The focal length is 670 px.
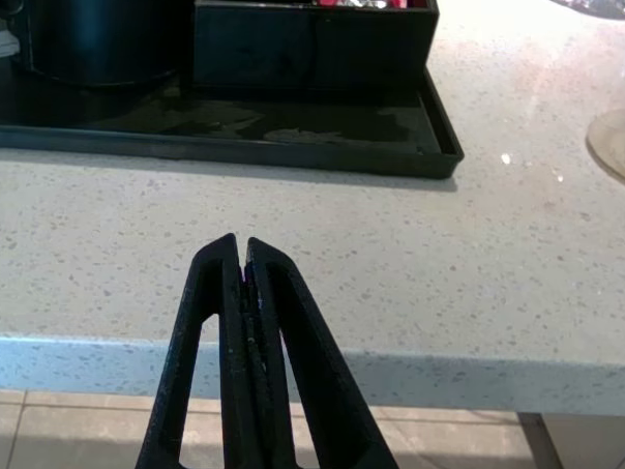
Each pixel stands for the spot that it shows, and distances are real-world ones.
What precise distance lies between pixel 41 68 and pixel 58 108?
4.3 centimetres

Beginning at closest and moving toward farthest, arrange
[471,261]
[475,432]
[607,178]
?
[471,261]
[607,178]
[475,432]

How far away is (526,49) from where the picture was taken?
2.045 feet

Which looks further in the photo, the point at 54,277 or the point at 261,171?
the point at 261,171

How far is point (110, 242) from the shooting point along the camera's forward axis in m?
0.35

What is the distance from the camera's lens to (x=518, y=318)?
0.35m

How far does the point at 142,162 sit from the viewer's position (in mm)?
413

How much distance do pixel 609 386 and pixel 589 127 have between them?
0.761 ft

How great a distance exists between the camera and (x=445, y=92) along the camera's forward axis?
54.0 centimetres

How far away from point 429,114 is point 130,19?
21.5 centimetres

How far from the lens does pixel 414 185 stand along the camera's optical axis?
0.44m

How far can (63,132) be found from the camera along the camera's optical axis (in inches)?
15.70

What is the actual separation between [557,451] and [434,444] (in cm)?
22.7

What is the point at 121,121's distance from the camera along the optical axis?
44.0 centimetres

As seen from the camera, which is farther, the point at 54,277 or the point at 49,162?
the point at 49,162

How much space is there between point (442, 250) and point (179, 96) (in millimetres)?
214

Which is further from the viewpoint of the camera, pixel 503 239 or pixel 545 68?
pixel 545 68

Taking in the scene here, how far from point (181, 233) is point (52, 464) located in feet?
3.31

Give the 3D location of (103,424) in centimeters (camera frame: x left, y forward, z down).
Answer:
(41.6, 126.9, 37.9)

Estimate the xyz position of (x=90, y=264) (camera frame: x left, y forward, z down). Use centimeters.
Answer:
(11.5, 33.5, 1.5)

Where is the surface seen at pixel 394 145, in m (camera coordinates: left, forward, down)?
(-0.050, 0.462, -0.057)

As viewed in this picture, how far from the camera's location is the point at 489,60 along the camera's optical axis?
59.6cm

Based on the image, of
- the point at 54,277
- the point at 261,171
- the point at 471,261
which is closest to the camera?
the point at 54,277
